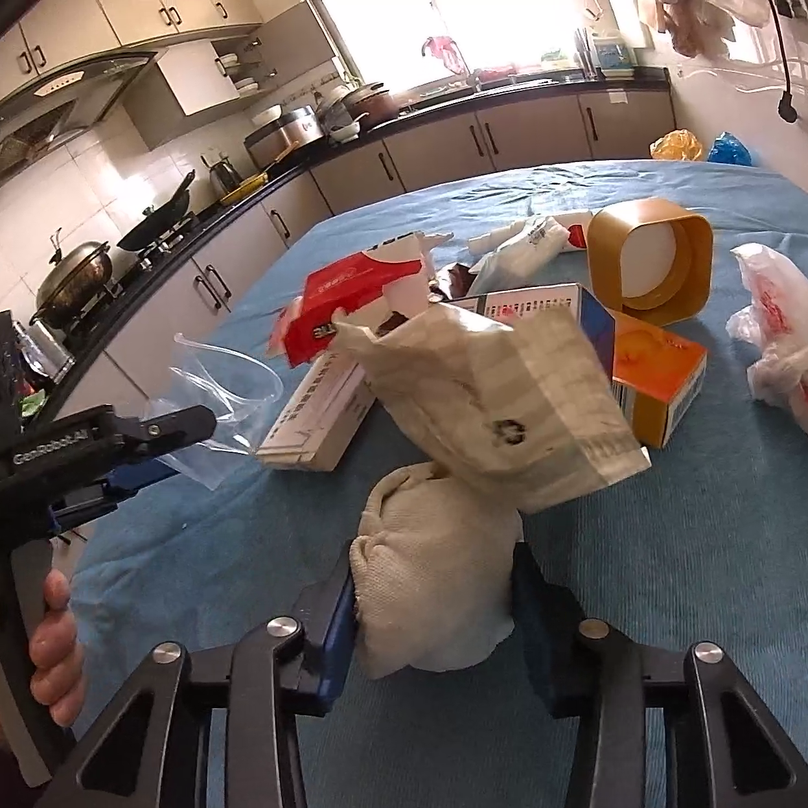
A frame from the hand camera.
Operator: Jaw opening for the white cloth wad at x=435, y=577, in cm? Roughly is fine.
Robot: 4 cm
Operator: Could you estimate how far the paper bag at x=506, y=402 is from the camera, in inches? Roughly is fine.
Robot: 3 in
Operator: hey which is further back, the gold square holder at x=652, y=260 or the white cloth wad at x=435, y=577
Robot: the gold square holder
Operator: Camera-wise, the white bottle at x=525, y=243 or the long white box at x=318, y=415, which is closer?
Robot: the white bottle
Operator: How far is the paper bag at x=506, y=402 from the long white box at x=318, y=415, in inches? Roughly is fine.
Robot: 6 in
